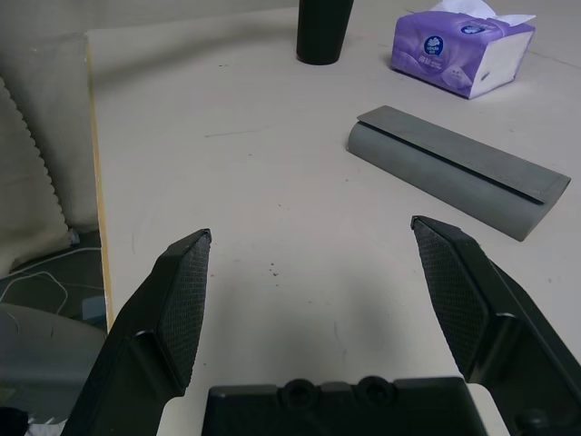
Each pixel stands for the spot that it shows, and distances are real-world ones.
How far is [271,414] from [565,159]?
0.359 meters

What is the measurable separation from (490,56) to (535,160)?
13.9 cm

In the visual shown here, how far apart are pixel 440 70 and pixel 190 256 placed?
1.346 ft

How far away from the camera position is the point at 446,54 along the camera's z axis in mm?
398

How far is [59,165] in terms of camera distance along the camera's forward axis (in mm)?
1149

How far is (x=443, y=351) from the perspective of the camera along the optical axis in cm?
18.3

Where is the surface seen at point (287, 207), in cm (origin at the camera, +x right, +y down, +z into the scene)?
(0.2, -0.7, 27.0)

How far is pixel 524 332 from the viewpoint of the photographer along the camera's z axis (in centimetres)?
7.6

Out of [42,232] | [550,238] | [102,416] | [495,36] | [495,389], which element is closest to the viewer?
[102,416]

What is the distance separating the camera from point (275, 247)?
0.239 m

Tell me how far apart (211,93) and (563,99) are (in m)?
0.401

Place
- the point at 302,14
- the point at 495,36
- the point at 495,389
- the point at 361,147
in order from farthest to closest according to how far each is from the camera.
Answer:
the point at 302,14, the point at 495,36, the point at 361,147, the point at 495,389

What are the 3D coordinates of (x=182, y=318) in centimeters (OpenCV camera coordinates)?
(-2.8, 2.7, 9.7)

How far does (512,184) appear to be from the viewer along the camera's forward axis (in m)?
0.234

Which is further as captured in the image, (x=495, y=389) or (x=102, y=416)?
(x=495, y=389)

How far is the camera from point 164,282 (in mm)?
95

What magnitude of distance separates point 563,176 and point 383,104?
0.202m

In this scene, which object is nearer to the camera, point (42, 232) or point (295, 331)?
point (295, 331)

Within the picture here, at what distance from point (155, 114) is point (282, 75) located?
6.79 inches

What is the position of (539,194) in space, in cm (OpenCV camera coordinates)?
(16.2, -1.4, 22.6)

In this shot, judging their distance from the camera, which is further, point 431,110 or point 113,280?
point 431,110

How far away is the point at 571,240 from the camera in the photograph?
9.36 inches

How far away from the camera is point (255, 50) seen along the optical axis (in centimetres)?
54.0
